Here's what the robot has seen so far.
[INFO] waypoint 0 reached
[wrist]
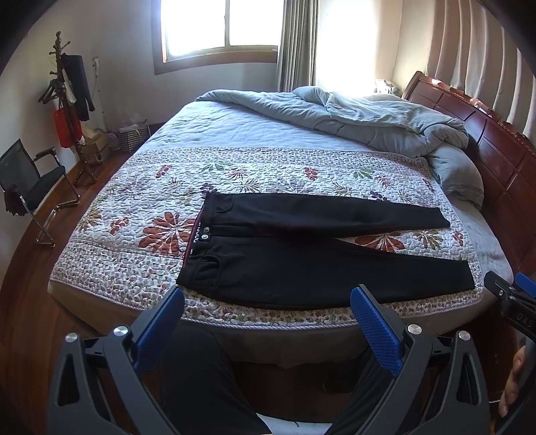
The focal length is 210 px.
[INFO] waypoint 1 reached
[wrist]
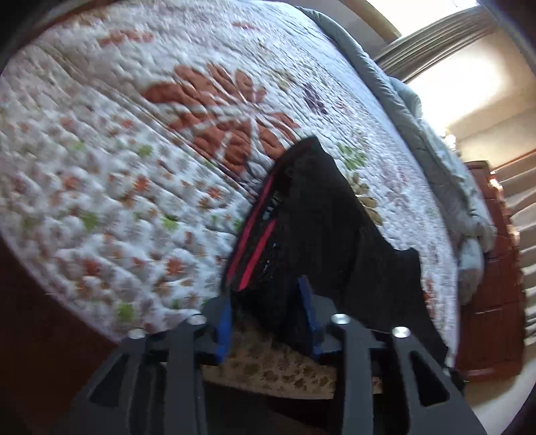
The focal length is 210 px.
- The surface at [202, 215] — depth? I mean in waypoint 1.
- 14.9 centimetres or so.
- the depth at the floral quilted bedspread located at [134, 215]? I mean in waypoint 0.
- It's 57.7 centimetres away.
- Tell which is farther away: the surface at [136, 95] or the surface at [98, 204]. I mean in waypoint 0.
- The surface at [136, 95] lies farther out.
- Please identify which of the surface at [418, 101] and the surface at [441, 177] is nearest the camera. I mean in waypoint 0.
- The surface at [441, 177], I think.
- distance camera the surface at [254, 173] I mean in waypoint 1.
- About 18.8 centimetres.
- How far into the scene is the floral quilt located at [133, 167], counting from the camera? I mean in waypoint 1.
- It's 12.4 centimetres away.
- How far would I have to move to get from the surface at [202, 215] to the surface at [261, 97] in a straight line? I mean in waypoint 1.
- Looks like 17.7 centimetres.
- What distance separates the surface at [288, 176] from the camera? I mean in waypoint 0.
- Estimated at 74.8 centimetres.
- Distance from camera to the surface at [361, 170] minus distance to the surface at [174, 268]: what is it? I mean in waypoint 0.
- Roughly 33.9 centimetres farther from the camera.
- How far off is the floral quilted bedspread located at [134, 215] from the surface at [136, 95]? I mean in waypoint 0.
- Roughly 223.1 centimetres.
